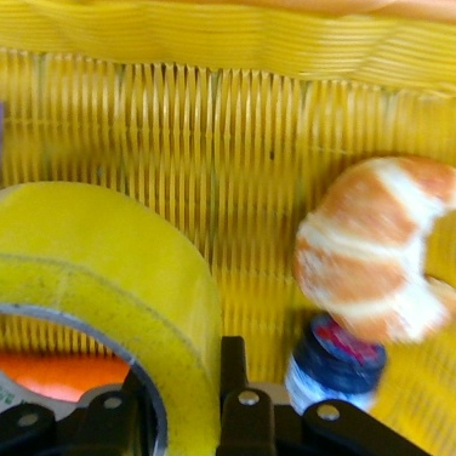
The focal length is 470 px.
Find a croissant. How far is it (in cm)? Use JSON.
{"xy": [378, 243], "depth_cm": 20.8}
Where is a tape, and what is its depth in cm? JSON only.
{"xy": [64, 262], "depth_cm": 10.5}
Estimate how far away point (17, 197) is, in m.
0.128
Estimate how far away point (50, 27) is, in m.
0.193
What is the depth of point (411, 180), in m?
0.208
